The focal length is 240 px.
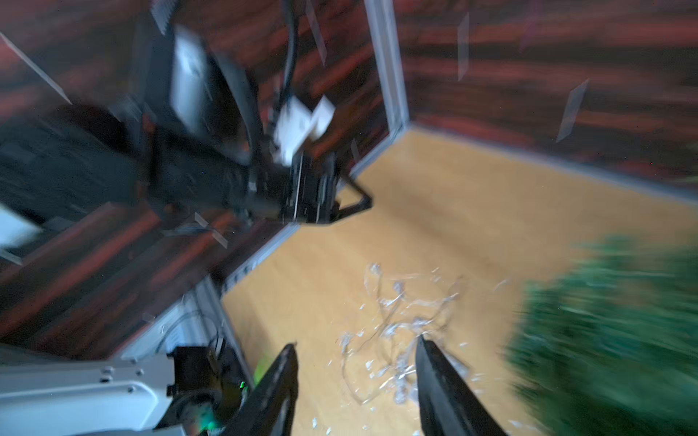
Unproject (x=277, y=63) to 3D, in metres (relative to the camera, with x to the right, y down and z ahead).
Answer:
(-0.173, -0.328, 0.558)

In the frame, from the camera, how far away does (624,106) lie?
0.41 m

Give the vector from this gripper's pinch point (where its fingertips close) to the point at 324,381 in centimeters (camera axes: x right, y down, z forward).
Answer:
(-4.8, 20.6, 31.0)

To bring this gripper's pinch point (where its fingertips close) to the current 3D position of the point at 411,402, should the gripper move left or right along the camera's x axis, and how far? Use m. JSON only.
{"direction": "right", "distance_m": 0.083}

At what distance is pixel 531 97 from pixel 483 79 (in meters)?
0.11

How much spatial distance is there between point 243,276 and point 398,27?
744mm

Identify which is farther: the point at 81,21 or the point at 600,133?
the point at 600,133

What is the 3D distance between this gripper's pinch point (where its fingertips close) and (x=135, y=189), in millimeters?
201

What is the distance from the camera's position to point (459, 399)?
66mm

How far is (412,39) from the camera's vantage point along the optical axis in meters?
0.64

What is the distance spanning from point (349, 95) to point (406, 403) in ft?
2.28

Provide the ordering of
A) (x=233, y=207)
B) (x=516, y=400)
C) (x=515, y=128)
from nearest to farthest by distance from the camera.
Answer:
(x=233, y=207) → (x=516, y=400) → (x=515, y=128)

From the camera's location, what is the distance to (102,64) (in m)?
0.39

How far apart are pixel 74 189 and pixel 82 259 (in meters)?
0.46

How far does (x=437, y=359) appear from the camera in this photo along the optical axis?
8.1 centimetres

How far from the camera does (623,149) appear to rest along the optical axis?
45.5 centimetres

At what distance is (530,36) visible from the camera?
453 mm

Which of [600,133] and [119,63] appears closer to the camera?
[119,63]

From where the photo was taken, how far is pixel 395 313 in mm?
440

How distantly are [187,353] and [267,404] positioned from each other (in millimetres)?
381

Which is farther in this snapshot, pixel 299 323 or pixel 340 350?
pixel 299 323

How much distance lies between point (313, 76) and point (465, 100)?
0.40 meters

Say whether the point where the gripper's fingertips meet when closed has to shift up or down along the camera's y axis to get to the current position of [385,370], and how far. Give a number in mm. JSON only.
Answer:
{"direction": "down", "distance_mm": 178}

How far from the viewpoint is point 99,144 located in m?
0.16

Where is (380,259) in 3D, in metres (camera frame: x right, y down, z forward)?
(0.059, 0.086, 0.523)

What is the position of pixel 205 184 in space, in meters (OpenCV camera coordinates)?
(-0.129, -0.026, 0.214)

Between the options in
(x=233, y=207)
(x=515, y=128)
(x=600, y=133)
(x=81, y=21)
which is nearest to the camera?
(x=233, y=207)
